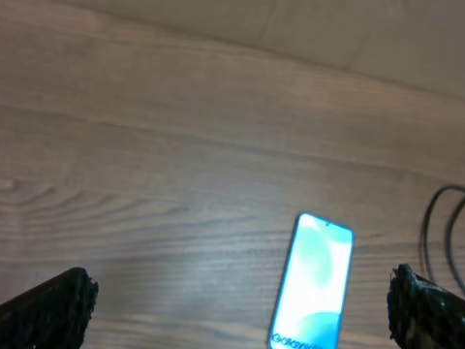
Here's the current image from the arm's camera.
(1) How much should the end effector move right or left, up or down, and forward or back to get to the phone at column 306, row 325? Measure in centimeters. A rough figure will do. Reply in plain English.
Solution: 7 centimetres right, 23 centimetres down and 17 centimetres forward to get there.
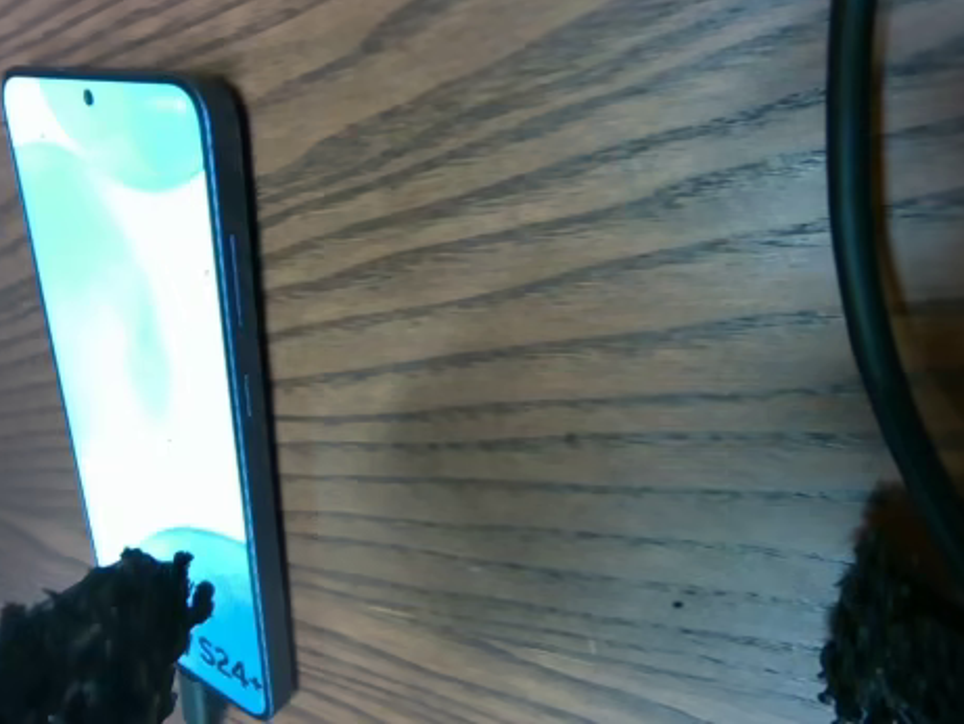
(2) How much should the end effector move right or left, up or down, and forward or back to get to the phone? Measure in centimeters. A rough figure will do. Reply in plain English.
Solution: 8 centimetres left, 5 centimetres up and 7 centimetres forward to get there.
